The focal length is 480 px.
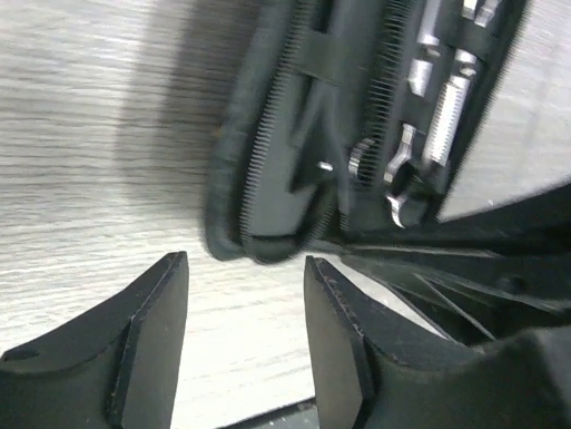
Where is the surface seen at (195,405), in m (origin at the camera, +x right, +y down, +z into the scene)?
(-0.047, 0.097, 0.245)

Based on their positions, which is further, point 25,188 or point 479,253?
point 479,253

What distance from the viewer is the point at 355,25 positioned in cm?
21.4

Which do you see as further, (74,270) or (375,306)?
(74,270)

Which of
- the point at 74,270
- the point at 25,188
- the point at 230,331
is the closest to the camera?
the point at 25,188

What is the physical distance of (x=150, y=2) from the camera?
16.7 cm

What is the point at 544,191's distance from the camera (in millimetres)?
209

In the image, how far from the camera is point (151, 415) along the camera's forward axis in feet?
0.314

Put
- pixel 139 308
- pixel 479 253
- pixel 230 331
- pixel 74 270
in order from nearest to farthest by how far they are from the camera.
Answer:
pixel 139 308, pixel 74 270, pixel 479 253, pixel 230 331

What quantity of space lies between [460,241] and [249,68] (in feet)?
0.406

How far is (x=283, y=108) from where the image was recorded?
177 millimetres

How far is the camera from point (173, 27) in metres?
0.176

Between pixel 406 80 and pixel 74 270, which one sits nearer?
pixel 74 270

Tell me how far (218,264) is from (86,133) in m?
0.088

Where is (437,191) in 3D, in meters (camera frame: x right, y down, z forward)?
(0.089, -0.014, 0.290)

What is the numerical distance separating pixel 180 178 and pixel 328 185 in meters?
0.063

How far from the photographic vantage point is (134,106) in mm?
176

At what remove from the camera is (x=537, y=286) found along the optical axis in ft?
0.626

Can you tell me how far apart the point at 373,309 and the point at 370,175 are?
0.155 metres

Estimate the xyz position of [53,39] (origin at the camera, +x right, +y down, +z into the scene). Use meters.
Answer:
(-0.076, -0.058, 0.152)

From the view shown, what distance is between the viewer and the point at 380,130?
0.243 metres

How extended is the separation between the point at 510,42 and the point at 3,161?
267mm

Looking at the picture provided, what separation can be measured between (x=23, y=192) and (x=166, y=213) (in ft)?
0.185
